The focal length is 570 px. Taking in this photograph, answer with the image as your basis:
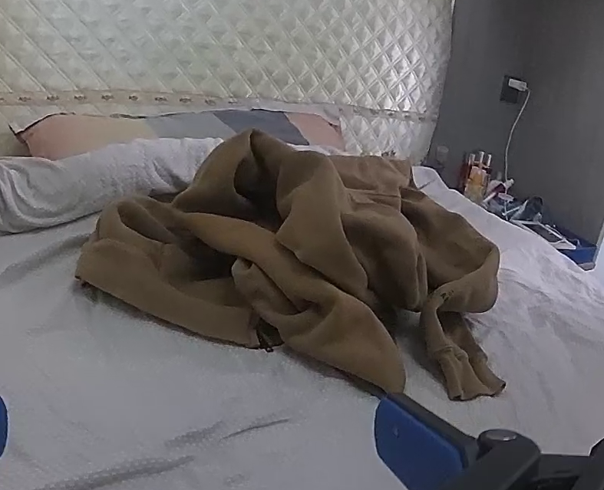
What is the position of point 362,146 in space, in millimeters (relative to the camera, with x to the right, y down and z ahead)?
(160, -254, 1463)

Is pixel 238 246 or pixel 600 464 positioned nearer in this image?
pixel 600 464

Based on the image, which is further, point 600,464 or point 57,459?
point 57,459

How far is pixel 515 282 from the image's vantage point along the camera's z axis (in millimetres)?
938

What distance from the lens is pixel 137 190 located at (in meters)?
0.812

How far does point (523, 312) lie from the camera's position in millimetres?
868

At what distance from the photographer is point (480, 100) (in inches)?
66.28

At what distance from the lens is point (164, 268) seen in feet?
2.301

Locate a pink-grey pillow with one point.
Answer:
[86, 139]

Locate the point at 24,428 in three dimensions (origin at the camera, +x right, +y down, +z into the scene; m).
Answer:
(-0.233, 0.159, 0.432)

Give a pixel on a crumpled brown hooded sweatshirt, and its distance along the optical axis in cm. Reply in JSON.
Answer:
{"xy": [294, 259], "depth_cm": 65.9}

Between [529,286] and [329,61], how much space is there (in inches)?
28.48

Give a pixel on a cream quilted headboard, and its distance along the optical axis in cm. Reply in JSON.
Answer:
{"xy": [70, 36], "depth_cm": 101.4}

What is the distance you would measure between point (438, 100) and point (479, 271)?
0.954 m

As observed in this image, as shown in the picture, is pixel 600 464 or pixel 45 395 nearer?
pixel 600 464

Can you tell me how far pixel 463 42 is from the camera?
5.134ft

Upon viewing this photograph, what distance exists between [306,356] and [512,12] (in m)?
1.459

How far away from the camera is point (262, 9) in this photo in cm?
121.1

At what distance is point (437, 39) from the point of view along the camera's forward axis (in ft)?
4.913

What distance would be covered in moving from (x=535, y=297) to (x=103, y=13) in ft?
3.158
